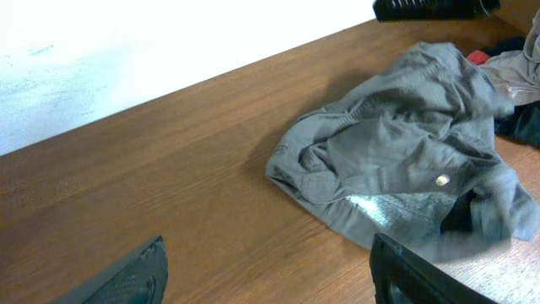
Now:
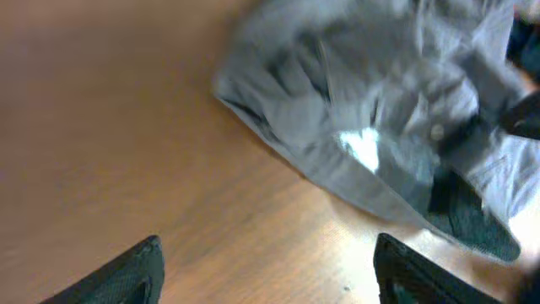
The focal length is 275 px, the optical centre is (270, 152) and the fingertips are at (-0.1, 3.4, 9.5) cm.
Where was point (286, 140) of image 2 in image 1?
[312, 201]
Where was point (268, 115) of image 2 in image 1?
[299, 185]
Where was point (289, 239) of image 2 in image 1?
[318, 272]
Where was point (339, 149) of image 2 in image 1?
[349, 206]
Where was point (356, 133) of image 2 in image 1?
[364, 196]
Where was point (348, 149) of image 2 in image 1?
[357, 207]
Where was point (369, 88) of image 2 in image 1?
[360, 167]
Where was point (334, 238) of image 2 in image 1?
[355, 275]
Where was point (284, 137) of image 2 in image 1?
[310, 199]
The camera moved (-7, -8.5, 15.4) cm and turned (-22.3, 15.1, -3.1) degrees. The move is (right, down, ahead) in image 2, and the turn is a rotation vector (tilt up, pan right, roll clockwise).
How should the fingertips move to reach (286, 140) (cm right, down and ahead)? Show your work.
In image 1: (312, 201)
Lens distortion: small
Without the rotation = (312, 201) rotated by (22.3, -15.1, 3.1) degrees = (238, 92)
Shift in x = 238 - 286 = -48 px
Pixels from centre = 238 - 270 = -32 px
Depth = (focal length · move right - pixels from centre · move ahead) / shift = (275 · (-7) - (-32) · 15.4) / (-48) = (-1925 - (-492.8)) / (-48) = -1432.2 / (-48) = 29.8 cm
Right of the camera = (x - centre x) · depth / focal length = (286 - 270) · 29.8 / 275 = 1.7 cm
Down from the camera = (y - centre y) · depth / focal length = (140 - 152) · 29.8 / 275 = -1.3 cm
From the fingertips = (right, down, depth) - fingertips = (1.7, -1.3, 29.8) - (-0.1, 3.4, 9.5) = (1.8, -4.7, 20.3) cm
Between the fingers? no
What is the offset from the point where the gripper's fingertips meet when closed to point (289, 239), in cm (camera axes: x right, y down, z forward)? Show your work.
In image 1: (318, 272)
Lens distortion: small
Without the rotation = (318, 272) rotated by (22.3, -15.1, 3.1) degrees = (240, 157)
Shift in y = 157 - 239 = -82 px
Pixels from centre = 157 - 152 = 5 px
Depth = (focal length · move down - pixels from centre · move ahead) / shift = (275 · (-8.5) - 5 · 15.4) / (-82) = (-2337.5 - 77) / (-82) = -2414.5 / (-82) = 29.4 cm
Right of the camera = (x - centre x) · depth / focal length = (289 - 270) · 29.4 / 275 = 2.0 cm
Down from the camera = (y - centre y) · depth / focal length = (239 - 152) · 29.4 / 275 = 9.3 cm
From the fingertips = (right, down, depth) - fingertips = (2.0, 9.3, 29.4) - (-0.1, 3.4, 9.5) = (2.1, 5.9, 19.9) cm
Between the fingers? no
